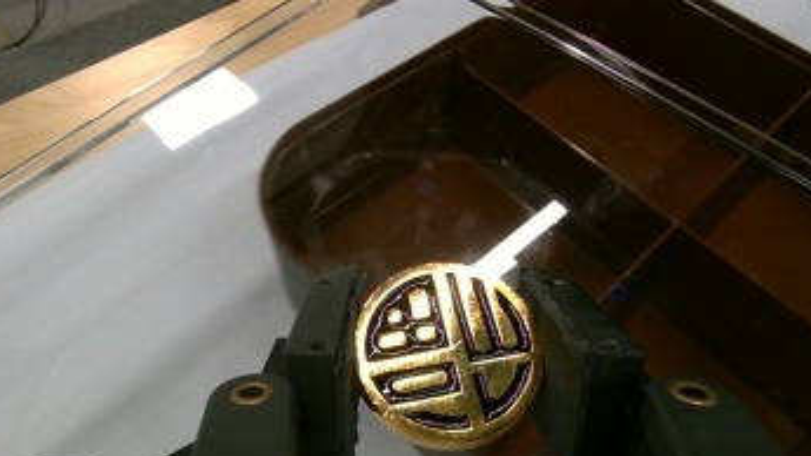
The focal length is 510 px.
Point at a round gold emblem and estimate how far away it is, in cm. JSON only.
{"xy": [447, 353], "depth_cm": 8.9}
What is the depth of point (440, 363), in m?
0.089
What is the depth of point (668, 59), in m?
0.282
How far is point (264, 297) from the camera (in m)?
0.239
